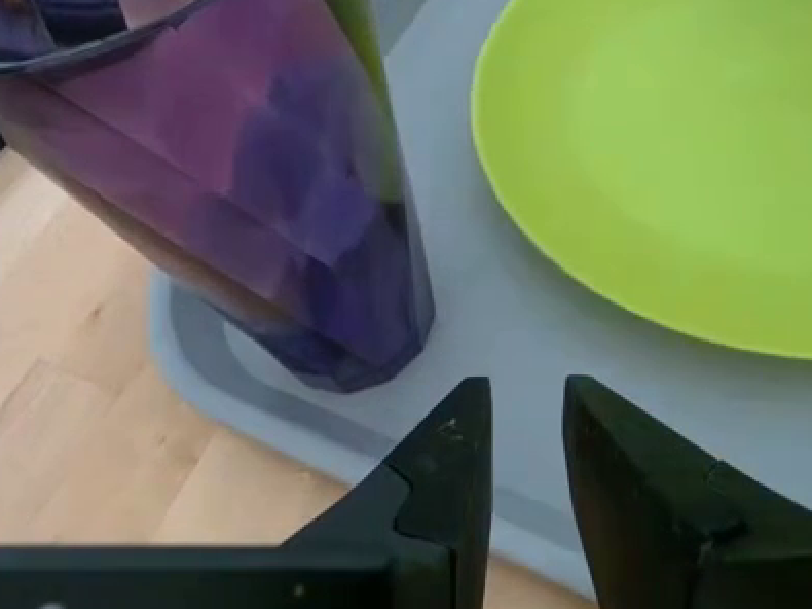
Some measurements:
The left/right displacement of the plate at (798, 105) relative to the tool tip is 122 mm to the right.
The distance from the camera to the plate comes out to 265 mm.
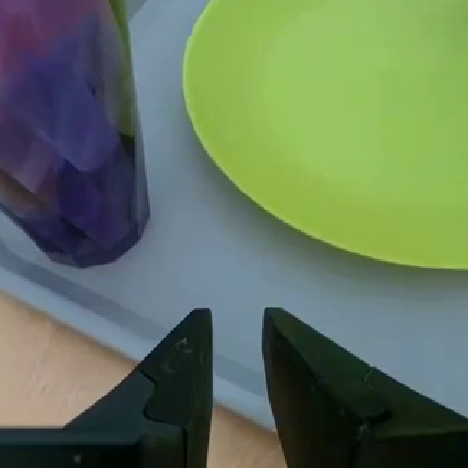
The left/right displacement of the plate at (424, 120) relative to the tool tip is 114 mm to the right.
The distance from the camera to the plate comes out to 252 mm.
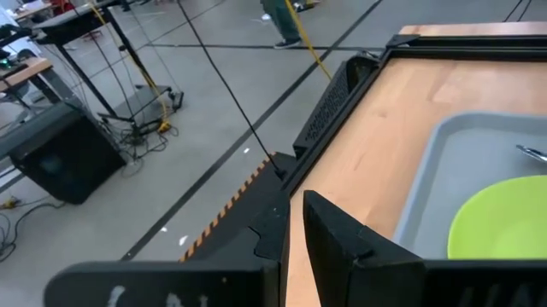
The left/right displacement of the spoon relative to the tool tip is 334 mm to the right.
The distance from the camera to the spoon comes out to 367 mm.
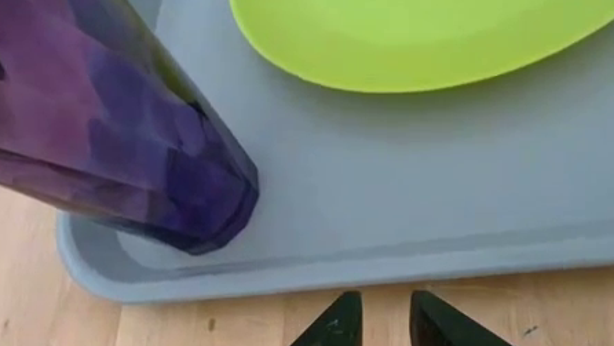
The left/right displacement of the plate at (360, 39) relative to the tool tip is 3 mm to the left.
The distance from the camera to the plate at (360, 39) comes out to 234 mm.
